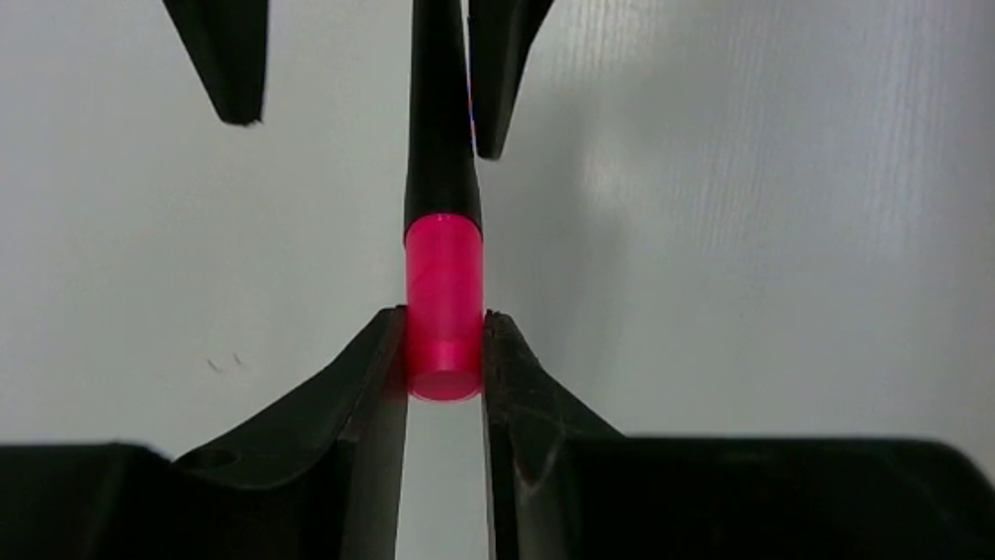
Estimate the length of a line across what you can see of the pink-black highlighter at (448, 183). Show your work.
True span ≈ 1.5 cm
Edge pixels: (406, 183), (476, 183)
Span in the image = 476 - 406 = 70 px
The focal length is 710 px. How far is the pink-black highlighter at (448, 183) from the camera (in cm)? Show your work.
Depth = focal length × true span / span in the image = 710 × 1.5 / 70 = 15.2 cm
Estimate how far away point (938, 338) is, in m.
0.380
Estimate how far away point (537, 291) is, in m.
0.419
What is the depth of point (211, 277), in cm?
45.4
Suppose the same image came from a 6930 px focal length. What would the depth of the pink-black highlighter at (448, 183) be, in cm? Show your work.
Depth = focal length × true span / span in the image = 6930 × 1.5 / 70 = 148.5 cm
